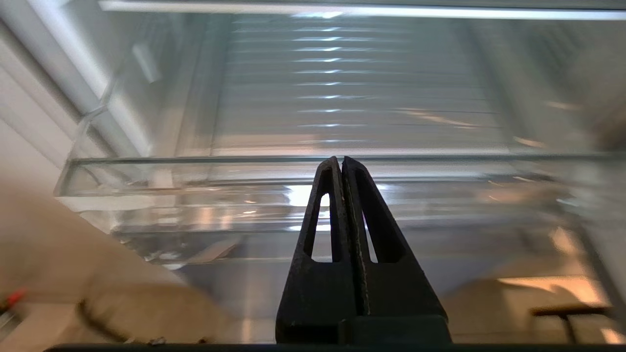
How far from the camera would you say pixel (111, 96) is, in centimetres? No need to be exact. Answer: 32 cm
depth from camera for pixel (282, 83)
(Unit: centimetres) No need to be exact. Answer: 45 cm
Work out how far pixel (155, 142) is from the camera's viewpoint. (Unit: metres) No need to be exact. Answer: 0.38 m
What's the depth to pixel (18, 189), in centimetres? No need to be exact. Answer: 48 cm
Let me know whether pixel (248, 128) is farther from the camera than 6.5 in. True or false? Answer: True
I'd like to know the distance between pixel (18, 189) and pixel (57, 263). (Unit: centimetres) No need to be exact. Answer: 34 cm
